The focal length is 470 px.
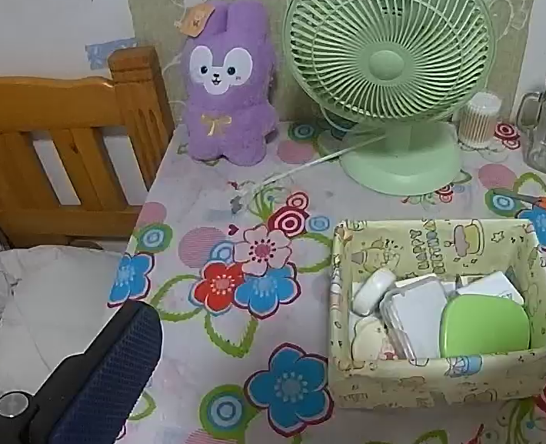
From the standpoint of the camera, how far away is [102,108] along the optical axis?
2.377ft

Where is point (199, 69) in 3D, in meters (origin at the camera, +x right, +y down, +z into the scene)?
(-0.105, -0.204, 0.618)

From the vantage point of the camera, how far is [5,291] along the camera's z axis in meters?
0.700

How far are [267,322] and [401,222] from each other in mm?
177

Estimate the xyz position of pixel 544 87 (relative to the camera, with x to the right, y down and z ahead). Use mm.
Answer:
(436, -214, 653)

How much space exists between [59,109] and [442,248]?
2.108 ft

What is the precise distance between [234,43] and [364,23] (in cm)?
24.9

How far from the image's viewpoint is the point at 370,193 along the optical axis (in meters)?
0.616

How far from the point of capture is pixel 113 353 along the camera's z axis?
9.5 cm

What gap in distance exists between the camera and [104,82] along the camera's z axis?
0.691m

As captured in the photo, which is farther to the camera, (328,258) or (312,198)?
(312,198)

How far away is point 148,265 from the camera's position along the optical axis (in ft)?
1.864

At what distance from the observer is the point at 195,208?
0.628 metres

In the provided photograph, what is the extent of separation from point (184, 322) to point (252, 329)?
0.076 metres

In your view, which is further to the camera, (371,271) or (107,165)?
(107,165)

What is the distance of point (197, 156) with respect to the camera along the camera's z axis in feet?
2.273

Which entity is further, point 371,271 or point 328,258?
point 328,258

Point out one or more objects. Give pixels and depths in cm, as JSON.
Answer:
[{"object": "cotton swab jar", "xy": [481, 121], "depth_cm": 62.2}, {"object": "green rounded case", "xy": [484, 325], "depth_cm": 38.6}, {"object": "purple plush rabbit", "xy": [230, 86], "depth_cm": 61.2}, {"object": "green desk fan", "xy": [387, 63], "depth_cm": 42.9}, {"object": "pale yellow patterned box", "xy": [426, 382], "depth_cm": 34.9}]
